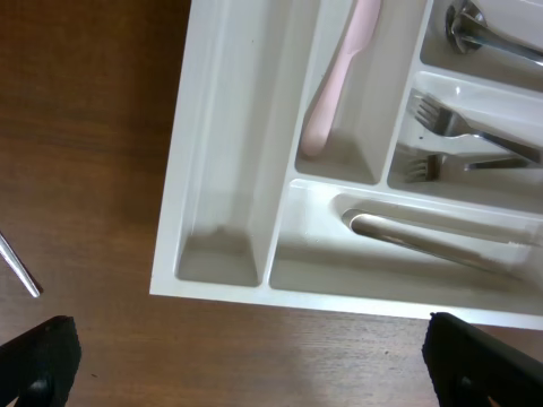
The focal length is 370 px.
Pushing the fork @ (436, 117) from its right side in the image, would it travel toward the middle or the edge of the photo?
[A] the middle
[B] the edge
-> A
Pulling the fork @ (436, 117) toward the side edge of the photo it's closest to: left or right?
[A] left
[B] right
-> B
